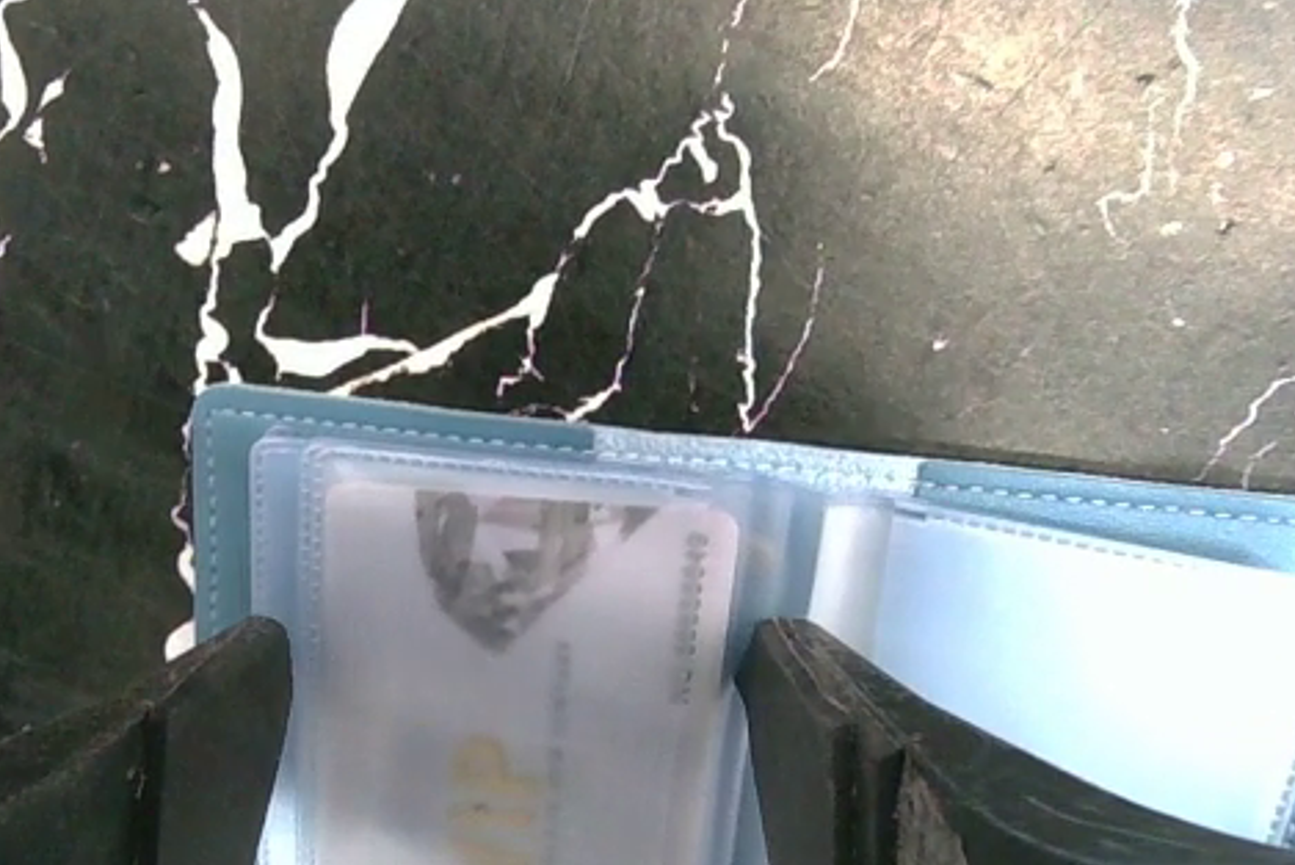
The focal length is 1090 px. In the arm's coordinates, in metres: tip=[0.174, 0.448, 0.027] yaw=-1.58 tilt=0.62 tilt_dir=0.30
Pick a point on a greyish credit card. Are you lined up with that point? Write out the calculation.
Greyish credit card: at (523, 755)
Going straight down, the gripper lands at: (519, 634)
Offset right in the picture ≈ 0.000 m
Offset up in the picture ≈ -0.019 m
Picture right, in the arm's axes = (cos(yaw), sin(yaw)) = (cos(-1.58), sin(-1.58)) = (-0.009, -1.000)
Picture up, in the arm's axes = (-sin(yaw), cos(yaw)) = (1.000, -0.009)
Move = offset right × picture right + offset up × picture up = 0.000 × (-0.009, -1.000) + (-0.019) × (1.000, -0.009) = (-0.019, 0.000) m
New position = tip + move = (0.174, 0.448) + (-0.019, 0.000) = (0.155, 0.448) m
Distance to move = √((-0.019)² + 0.000²) = 0.019 m
Lined up (within 0.02 m)? 0.019 < 0.02, so yes
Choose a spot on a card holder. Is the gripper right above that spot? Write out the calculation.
Card holder: at (1072, 672)
Going straight down, the gripper lands at: (519, 634)
Offset right in the picture ≈ 0.074 m
Offset up in the picture ≈ -0.001 m
Picture right, in the arm's axes = (cos(yaw), sin(yaw)) = (cos(-1.58), sin(-1.58)) = (-0.009, -1.000)
Picture up, in the arm's axes = (-sin(yaw), cos(yaw)) = (1.000, -0.009)
Move = offset right × picture right + offset up × picture up = 0.074 × (-0.009, -1.000) + (-0.001) × (1.000, -0.009) = (-0.002, -0.074) m
New position = tip + move = (0.174, 0.448) + (-0.002, -0.074) = (0.172, 0.374) m
Distance to move = √((-0.002)² + (-0.074)²) = 0.074 m
Lined up (within 0.02 m)? 0.074 ≥ 0.02, so no
